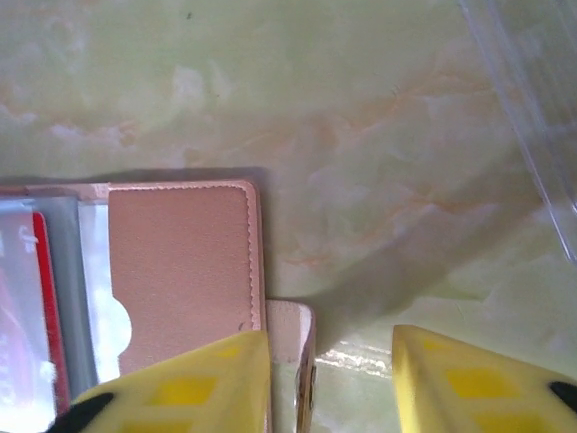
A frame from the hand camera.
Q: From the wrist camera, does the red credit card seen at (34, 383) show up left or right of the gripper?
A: Left
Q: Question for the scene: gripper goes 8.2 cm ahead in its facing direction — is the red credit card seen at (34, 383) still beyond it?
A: No
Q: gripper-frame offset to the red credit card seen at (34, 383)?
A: Left by 12.0 cm, down by 6.5 cm, forward by 4.2 cm
